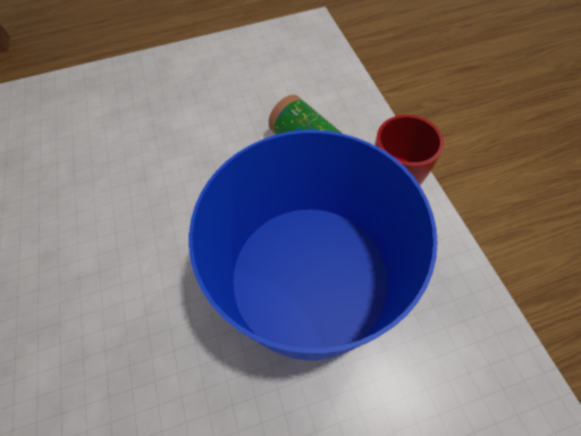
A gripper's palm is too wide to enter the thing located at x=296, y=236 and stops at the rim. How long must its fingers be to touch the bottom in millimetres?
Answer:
150
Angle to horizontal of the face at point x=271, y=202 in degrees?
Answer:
84
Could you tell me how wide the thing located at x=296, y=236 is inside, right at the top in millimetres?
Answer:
231
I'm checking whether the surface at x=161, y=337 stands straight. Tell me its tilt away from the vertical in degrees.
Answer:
90
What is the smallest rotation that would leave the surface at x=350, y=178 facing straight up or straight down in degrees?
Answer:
85
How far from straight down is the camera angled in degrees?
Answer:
29
